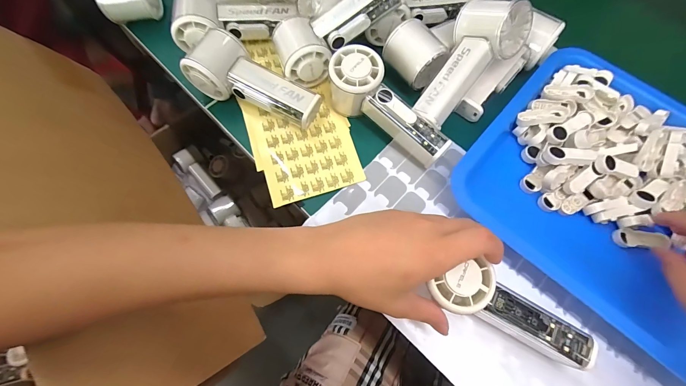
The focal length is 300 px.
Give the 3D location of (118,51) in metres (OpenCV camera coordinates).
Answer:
(-0.807, -0.511, 1.085)

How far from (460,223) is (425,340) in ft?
0.432

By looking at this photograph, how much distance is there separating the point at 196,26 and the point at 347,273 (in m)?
0.330

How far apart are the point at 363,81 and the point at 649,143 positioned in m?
0.309

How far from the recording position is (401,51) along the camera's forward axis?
1.112 feet

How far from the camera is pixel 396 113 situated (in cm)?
30.9

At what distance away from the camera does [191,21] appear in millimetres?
343

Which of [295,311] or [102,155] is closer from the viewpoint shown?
[102,155]

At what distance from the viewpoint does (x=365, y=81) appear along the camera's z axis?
31.1cm

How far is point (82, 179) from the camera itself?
0.393 m

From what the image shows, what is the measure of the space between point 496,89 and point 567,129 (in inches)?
3.34

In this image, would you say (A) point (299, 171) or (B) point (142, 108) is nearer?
(A) point (299, 171)

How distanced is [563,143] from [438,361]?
0.258m

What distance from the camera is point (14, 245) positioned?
0.586ft

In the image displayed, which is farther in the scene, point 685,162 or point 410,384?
point 410,384

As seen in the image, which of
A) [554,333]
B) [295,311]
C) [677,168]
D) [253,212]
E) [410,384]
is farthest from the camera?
[295,311]

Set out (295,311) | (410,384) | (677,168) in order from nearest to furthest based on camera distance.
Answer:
(677,168) < (410,384) < (295,311)

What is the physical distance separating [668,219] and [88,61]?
131.7 cm

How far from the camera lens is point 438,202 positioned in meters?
0.324

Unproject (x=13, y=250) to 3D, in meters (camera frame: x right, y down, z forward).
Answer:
(-0.192, 0.034, 0.176)

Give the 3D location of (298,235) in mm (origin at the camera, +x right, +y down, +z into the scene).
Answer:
(-32, 30, 215)

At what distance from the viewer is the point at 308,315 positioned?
1.095m

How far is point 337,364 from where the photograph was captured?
1.445ft
